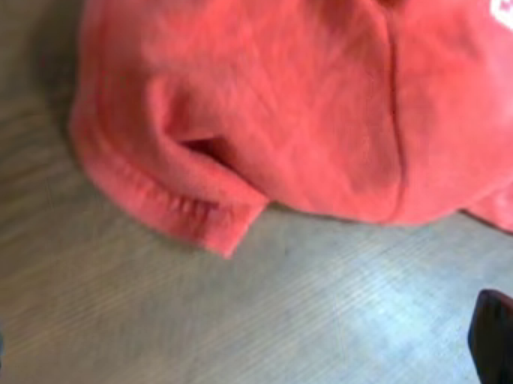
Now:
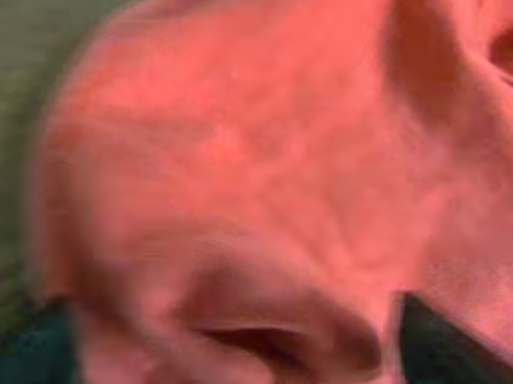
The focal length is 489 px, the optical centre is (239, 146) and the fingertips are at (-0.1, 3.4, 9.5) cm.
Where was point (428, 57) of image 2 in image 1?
out of view
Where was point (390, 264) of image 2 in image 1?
[300, 116]
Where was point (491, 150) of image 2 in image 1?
[367, 53]
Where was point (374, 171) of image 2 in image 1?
[292, 59]
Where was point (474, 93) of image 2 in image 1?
[360, 15]
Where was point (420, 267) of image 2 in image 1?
[318, 121]
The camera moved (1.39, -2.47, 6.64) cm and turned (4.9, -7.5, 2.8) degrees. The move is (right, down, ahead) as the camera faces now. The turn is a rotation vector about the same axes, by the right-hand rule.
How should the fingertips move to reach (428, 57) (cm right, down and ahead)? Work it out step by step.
Match in image 1: out of view, so can't triangulate
Estimated depth ≈ 13.7 cm
Right of the camera = (x - centre x) * depth / focal length = (428 - 239) * 13.7 / 489 = 5.3 cm
Down from the camera = (y - centre y) * depth / focal length = (57 - 146) * 13.7 / 489 = -2.5 cm
From the fingertips = (right, down, depth) - fingertips = (5.3, -2.5, 13.7) - (-0.1, 3.4, 9.5) = (5.4, -5.9, 4.2) cm
Would closing now pinch that exact spot? no
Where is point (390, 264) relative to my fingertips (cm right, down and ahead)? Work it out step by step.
Match in image 1: (300, 116)
Lens distortion: small
With the camera's turn undone = (300, 116) rotated by (-4.9, 7.5, -2.8) degrees = (366, 153)
Disparity in y = 153 - 264 = -111 px
Pixels from centre = 153 - 146 = 7 px
Depth = (focal length * move down - pixels from centre * move ahead) / disparity = (489 * (-2.47) - 7 * 6.64) / (-111) = (-1207.83 - 46.48) / (-111) = -1254.31 / (-111) = 11.3 cm
Right of the camera = (x - centre x) * depth / focal length = (390 - 239) * 11.3 / 489 = 3.5 cm
Down from the camera = (y - centre y) * depth / focal length = (264 - 146) * 11.3 / 489 = 2.7 cm
From the fingertips = (right, down, depth) - fingertips = (3.5, 2.7, 11.3) - (-0.1, 3.4, 9.5) = (3.6, -0.7, 1.8) cm
Would closing now pinch that exact spot? no
